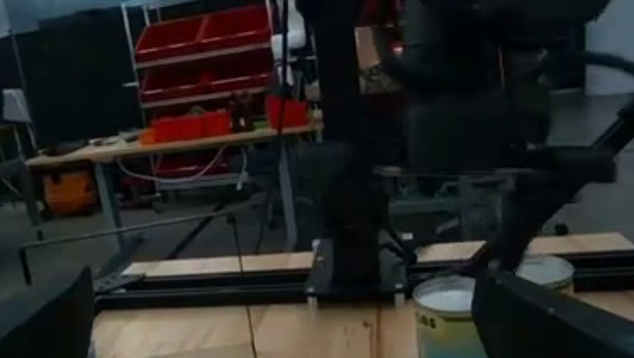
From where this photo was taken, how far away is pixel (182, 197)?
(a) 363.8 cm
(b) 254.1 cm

(a)

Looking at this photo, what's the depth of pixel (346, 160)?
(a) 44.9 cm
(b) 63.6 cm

(b)

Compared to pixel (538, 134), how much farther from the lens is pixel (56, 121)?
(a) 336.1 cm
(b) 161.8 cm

(a)

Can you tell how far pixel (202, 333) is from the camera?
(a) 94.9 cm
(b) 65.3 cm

(b)

